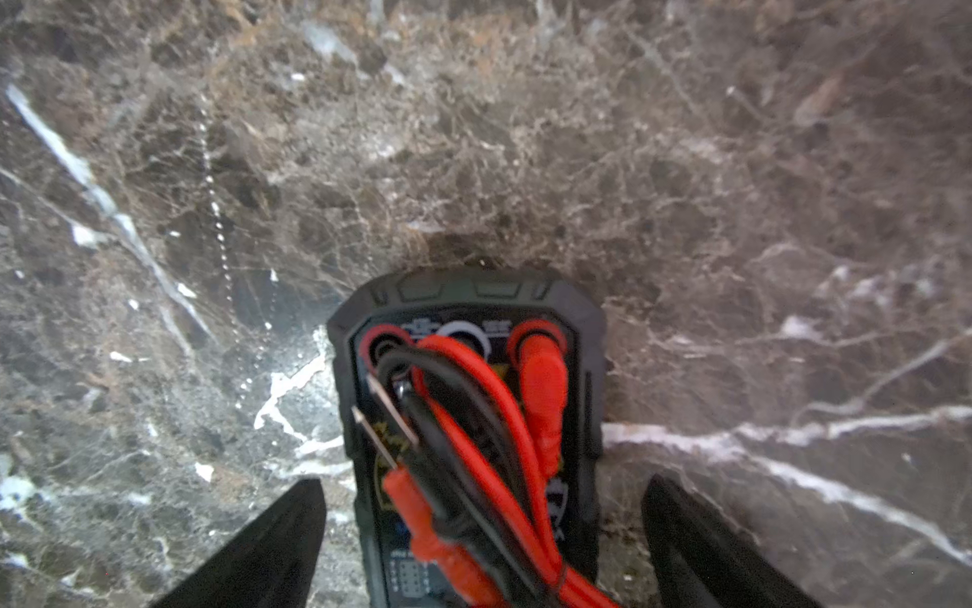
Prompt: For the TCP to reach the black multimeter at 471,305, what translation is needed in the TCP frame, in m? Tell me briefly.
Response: About 0.003m to the left, 0.054m up and 0.005m forward.

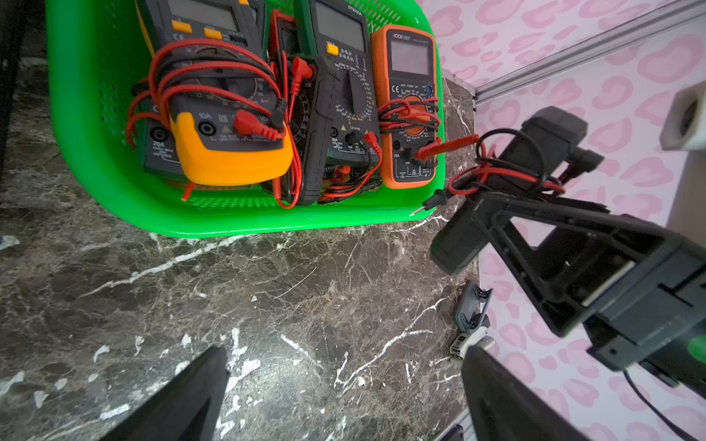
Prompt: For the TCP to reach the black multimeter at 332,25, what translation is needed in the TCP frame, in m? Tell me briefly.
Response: About 0.013m to the left, 0.141m up and 0.252m forward.

